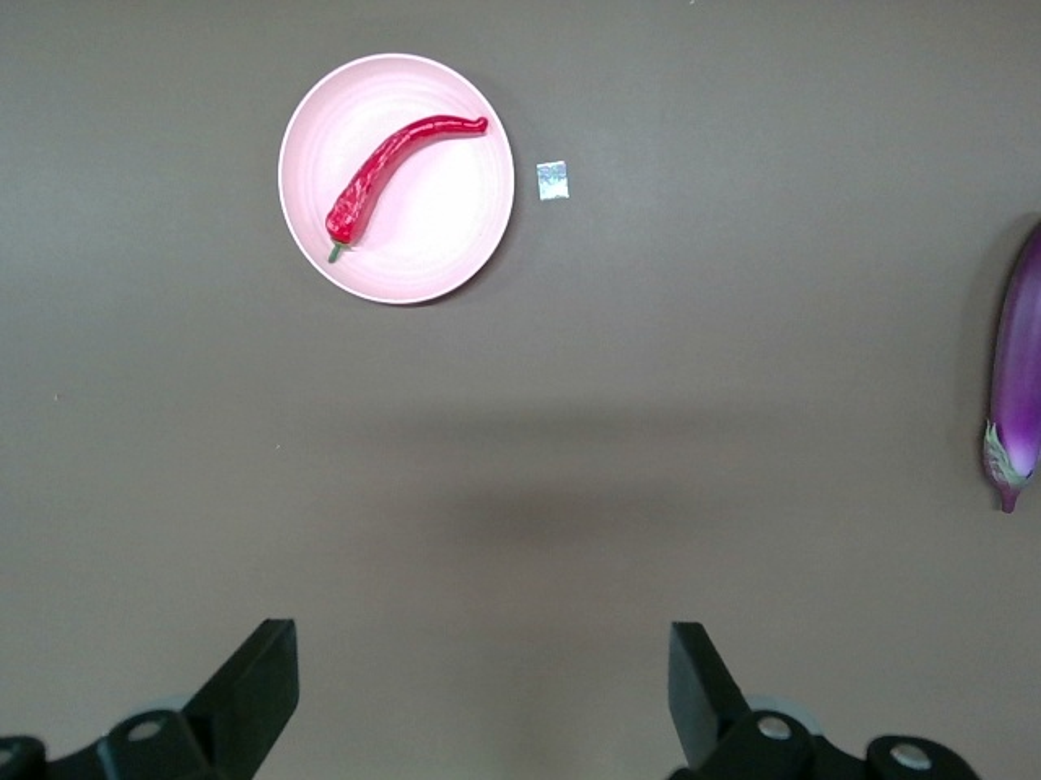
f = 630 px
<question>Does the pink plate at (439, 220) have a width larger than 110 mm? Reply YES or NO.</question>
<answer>YES</answer>
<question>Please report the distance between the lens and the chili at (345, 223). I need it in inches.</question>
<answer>20.6</answer>
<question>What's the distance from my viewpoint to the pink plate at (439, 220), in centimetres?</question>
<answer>53.9</answer>
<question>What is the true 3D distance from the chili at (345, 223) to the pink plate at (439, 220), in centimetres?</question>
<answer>7.8</answer>
